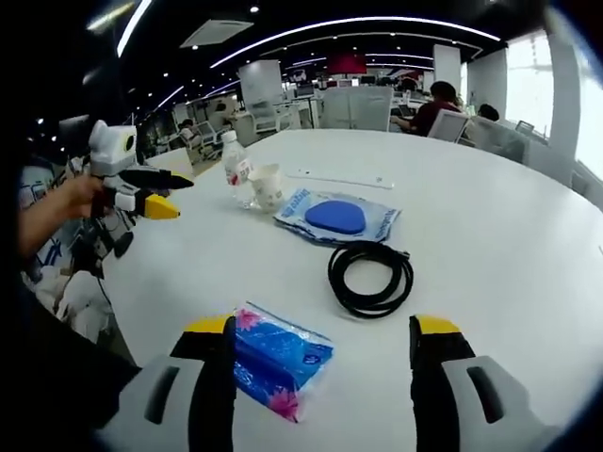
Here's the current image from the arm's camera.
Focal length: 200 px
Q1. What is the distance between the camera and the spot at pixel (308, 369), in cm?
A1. 15.3 centimetres

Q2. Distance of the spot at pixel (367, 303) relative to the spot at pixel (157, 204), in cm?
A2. 27.2 centimetres

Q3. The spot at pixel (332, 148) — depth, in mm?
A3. 730 millimetres

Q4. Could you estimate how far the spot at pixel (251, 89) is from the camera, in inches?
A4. 177.7 inches

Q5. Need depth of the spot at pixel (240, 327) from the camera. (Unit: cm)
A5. 20.8 centimetres

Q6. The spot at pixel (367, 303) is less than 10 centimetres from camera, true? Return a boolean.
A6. false

